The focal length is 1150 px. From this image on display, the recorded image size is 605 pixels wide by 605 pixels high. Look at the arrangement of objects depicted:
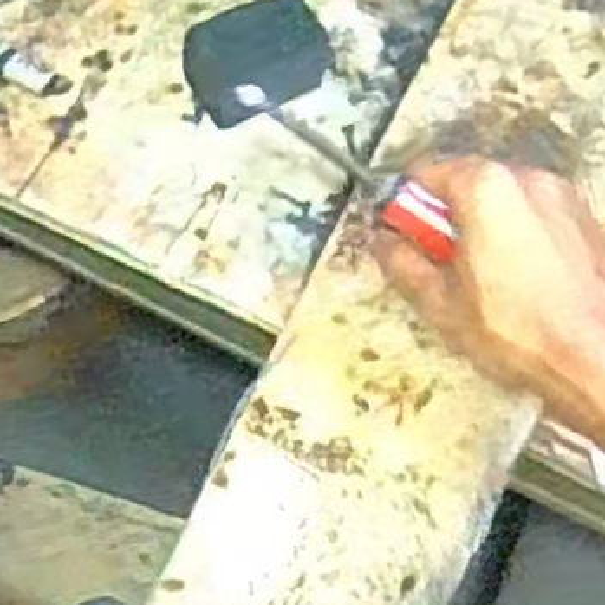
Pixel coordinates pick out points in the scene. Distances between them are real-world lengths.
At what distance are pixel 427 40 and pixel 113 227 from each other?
0.673 feet

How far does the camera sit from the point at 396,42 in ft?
2.17

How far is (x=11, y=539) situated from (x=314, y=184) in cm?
87.4

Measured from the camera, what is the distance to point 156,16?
2.150 feet

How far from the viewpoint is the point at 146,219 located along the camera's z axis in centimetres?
60.5

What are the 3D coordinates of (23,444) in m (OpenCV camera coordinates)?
(-0.343, 0.174, 1.382)

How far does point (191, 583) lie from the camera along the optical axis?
0.52 metres

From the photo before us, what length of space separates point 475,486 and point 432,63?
0.23m

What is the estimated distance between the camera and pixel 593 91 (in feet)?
2.11

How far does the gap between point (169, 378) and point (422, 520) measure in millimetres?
878

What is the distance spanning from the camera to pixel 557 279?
490 millimetres

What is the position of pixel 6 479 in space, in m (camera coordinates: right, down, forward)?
(-0.360, 0.214, 1.361)

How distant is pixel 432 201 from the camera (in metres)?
0.52

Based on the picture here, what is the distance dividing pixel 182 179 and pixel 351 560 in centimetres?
22.2

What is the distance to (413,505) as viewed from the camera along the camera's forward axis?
53.9cm

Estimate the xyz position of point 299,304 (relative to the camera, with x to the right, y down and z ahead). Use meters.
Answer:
(-0.002, 0.001, 0.581)

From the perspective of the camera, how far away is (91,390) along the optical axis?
1.39m
